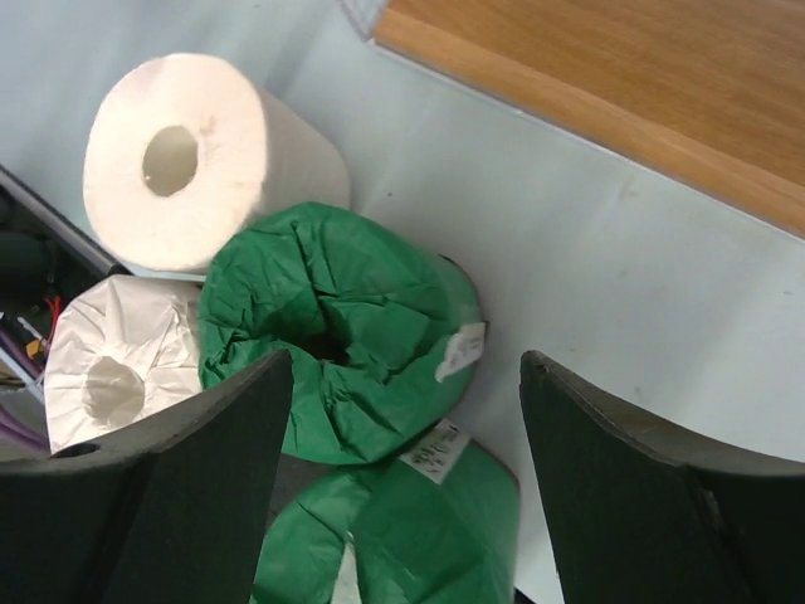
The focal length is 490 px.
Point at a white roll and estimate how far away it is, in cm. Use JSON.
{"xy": [196, 154], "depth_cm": 24.4}
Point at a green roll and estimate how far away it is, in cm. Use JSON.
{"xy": [379, 320], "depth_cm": 18.7}
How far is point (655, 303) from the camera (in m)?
0.268
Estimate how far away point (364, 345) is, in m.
0.185
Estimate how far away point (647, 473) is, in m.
0.070
